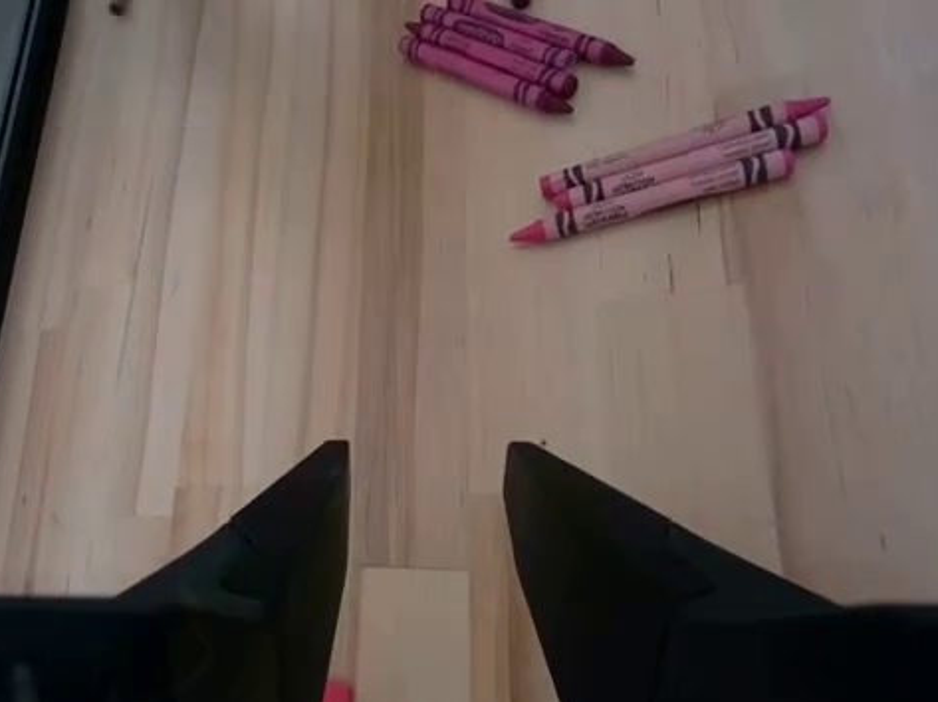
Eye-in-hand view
Input: Looking at this photo directly, which side of the picture is the magenta crayon at <760, 169> on, right or left?
Output: right
Input: If you slide a card upward over the picture from the bottom, which of the pink crayon at <435, 58> or the magenta crayon at <760, 169> disappears later?
Output: the pink crayon
Input: If x-coordinates increased from the right edge toward the left edge, would the pink crayon at <435, 58> have a lower x-coordinate than the magenta crayon at <760, 169>?
Output: no
Input: With image rows numbered from the top starting at zero, is the row number of the pinkish-red paper-wrapped crayon at <500, 38> larger than that of the magenta crayon at <760, 169>?
Output: no
Input: If the pinkish-red paper-wrapped crayon at <500, 38> switched sides relative to the gripper, would it end up on the camera's left?
Output: yes
Input: From the camera's view, which side of the pinkish-red paper-wrapped crayon at <500, 38>, right or left, is farther from the gripper?
Output: right
